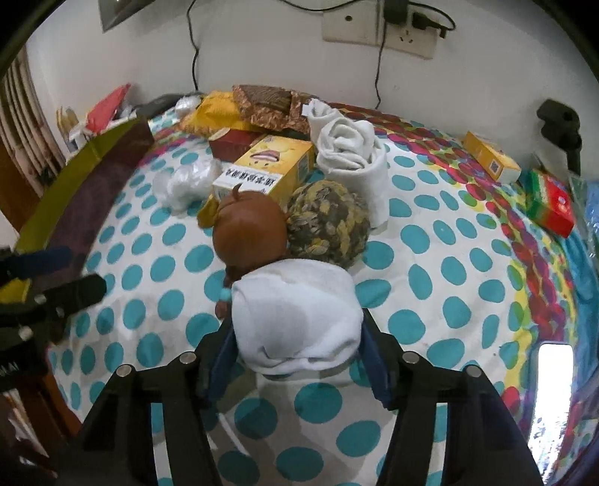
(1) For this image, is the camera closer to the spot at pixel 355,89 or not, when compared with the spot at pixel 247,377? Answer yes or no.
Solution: No
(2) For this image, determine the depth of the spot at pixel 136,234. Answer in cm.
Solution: 18.0 cm
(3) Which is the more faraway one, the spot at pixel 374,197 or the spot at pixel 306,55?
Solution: The spot at pixel 306,55
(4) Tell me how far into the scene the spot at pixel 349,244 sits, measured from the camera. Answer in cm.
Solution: 12.6 cm
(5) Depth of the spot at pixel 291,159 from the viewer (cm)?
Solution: 17.8 cm
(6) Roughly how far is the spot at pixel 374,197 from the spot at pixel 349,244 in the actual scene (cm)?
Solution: 4.0 cm
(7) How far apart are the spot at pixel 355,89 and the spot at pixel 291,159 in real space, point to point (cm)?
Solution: 24.9 cm
